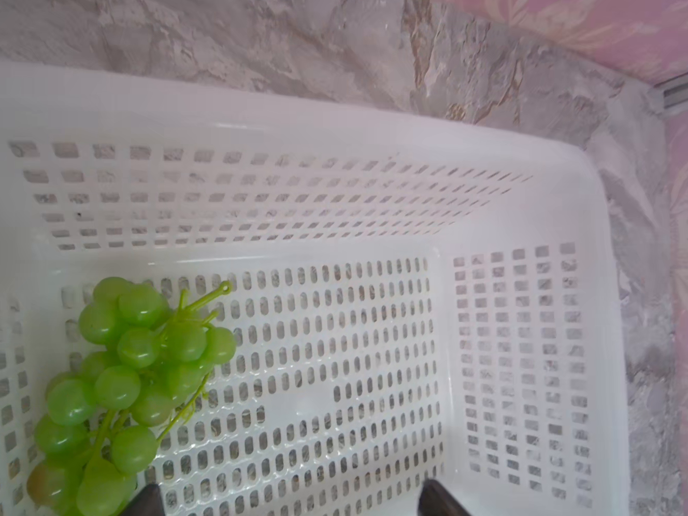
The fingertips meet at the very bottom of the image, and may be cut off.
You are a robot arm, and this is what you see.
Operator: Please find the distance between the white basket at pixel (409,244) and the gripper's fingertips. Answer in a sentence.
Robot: Distance is 22.2 centimeters.
